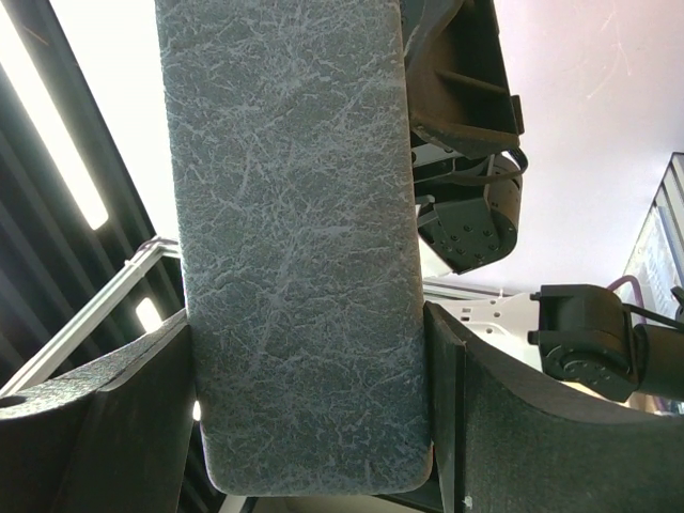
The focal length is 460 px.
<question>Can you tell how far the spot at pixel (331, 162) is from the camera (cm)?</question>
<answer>11.6 centimetres</answer>
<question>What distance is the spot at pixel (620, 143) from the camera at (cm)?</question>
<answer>60.3 centimetres</answer>
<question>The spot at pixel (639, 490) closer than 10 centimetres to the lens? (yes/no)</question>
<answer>yes</answer>
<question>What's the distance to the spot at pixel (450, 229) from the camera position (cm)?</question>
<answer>32.1 centimetres</answer>
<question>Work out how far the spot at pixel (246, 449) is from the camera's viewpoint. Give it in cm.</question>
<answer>12.5 centimetres</answer>
